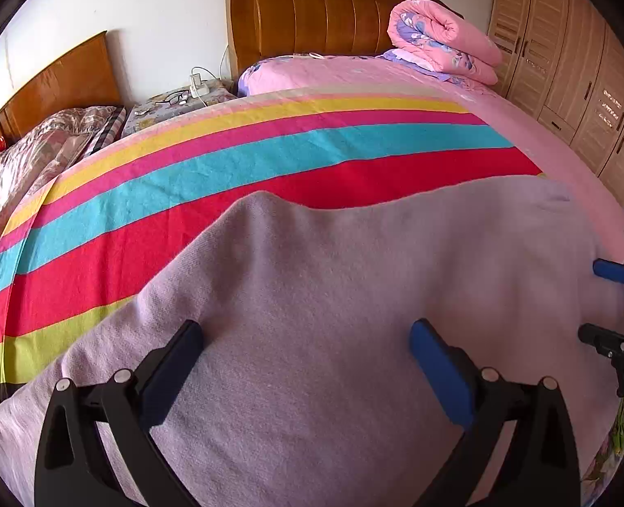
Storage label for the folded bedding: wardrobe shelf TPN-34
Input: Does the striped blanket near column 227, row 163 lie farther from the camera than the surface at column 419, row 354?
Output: yes
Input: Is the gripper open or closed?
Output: It is open.
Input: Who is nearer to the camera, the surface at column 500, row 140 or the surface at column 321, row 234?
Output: the surface at column 321, row 234
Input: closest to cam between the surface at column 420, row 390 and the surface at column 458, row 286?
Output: the surface at column 420, row 390
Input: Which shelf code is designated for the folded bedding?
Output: The designated shelf code is TPN-34.
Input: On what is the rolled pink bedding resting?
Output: The rolled pink bedding is resting on the bed, near the headboard.
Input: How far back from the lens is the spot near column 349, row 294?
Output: roughly 121 mm
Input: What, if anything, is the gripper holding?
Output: The gripper does not appear to be holding anything.
